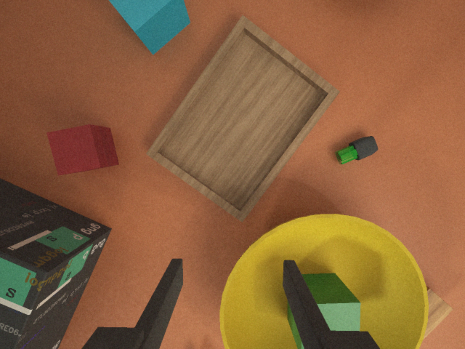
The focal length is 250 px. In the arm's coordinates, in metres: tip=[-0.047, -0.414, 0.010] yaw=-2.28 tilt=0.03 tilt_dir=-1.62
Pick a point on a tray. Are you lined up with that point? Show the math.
Tray: pixel (243, 119)
Going straight down, the gripper lands at: (231, 234)
Offset right in the image ≈ 0.009 m
Offset up in the image ≈ 0.106 m
Image right, in the arm's axes = (cos(yaw), sin(yaw)) = (cos(-2.28), sin(-2.28)) = (-0.651, -0.759)
Image up, in the arm's axes = (-sin(yaw), cos(yaw)) = (0.759, -0.651)
Move = offset right × image right + offset up × image up = 0.009 × (-0.651, -0.759) + 0.106 × (0.759, -0.651) = (0.075, -0.076) m
Target = tip + move = (-0.047, -0.414) + (0.075, -0.076) = (0.028, -0.490) m
Distance to move = √(0.075² + (-0.076)²) = 0.107 m
Lined up (within 0.02 m)? 0.107 ≥ 0.02, so no
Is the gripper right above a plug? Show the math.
Plug: pixel (357, 150)
Going straight down, the gripper lands at: (231, 234)
Offset right in the image ≈ 0.109 m
Offset up in the image ≈ 0.080 m
Image right, in the arm's axes = (cos(yaw), sin(yaw)) = (cos(-2.28), sin(-2.28)) = (-0.651, -0.759)
Image up, in the arm's axes = (-sin(yaw), cos(yaw)) = (0.759, -0.651)
Move = offset right × image right + offset up × image up = 0.109 × (-0.651, -0.759) + 0.080 × (0.759, -0.651) = (-0.010, -0.135) m
Target = tip + move = (-0.047, -0.414) + (-0.010, -0.135) = (-0.057, -0.549) m
Distance to move = √((-0.010)² + (-0.135)²) = 0.135 m
Lined up (within 0.02 m)? 0.135 ≥ 0.02, so no
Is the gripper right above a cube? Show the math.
Cube: pixel (330, 304)
Going straight down, the gripper lands at: (231, 234)
Offset right in the image ≈ 0.075 m
Offset up in the image ≈ -0.037 m
Image right, in the arm's axes = (cos(yaw), sin(yaw)) = (cos(-2.28), sin(-2.28)) = (-0.651, -0.759)
Image up, in the arm's axes = (-sin(yaw), cos(yaw)) = (0.759, -0.651)
Move = offset right × image right + offset up × image up = 0.075 × (-0.651, -0.759) + (-0.037) × (0.759, -0.651) = (-0.077, -0.033) m
Target = tip + move = (-0.047, -0.414) + (-0.077, -0.033) = (-0.124, -0.447) m
Distance to move = √((-0.077)² + (-0.033)²) = 0.084 m
Lined up (within 0.02 m)? 0.084 ≥ 0.02, so no
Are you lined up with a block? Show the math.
Block: pixel (82, 149)
Going straight down, the gripper lands at: (231, 234)
Offset right in the image ≈ -0.116 m
Offset up in the image ≈ 0.078 m
Image right, in the arm's axes = (cos(yaw), sin(yaw)) = (cos(-2.28), sin(-2.28)) = (-0.651, -0.759)
Image up, in the arm's axes = (-sin(yaw), cos(yaw)) = (0.759, -0.651)
Move = offset right × image right + offset up × image up = -0.116 × (-0.651, -0.759) + 0.078 × (0.759, -0.651) = (0.135, 0.037) m
Target = tip + move = (-0.047, -0.414) + (0.135, 0.037) = (0.088, -0.377) m
Distance to move = √(0.135² + 0.037²) = 0.140 m
Lined up (within 0.02 m)? 0.140 ≥ 0.02, so no
